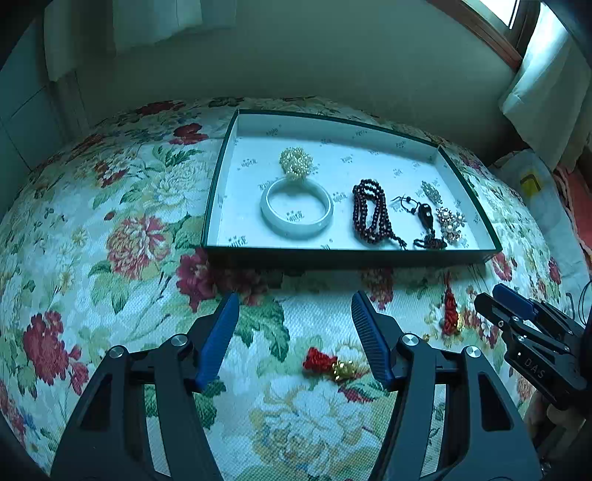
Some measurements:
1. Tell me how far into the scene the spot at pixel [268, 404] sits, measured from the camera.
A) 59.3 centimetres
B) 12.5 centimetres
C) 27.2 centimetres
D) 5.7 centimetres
B) 12.5 centimetres
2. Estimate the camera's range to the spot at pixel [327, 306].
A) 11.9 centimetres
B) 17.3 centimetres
B) 17.3 centimetres
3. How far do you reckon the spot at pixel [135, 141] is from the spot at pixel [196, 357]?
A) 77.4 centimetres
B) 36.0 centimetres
B) 36.0 centimetres
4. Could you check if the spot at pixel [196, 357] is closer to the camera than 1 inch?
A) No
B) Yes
A) No
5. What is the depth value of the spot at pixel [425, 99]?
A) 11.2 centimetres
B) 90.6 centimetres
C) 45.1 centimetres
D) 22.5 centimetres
C) 45.1 centimetres
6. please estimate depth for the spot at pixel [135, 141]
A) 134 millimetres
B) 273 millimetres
B) 273 millimetres
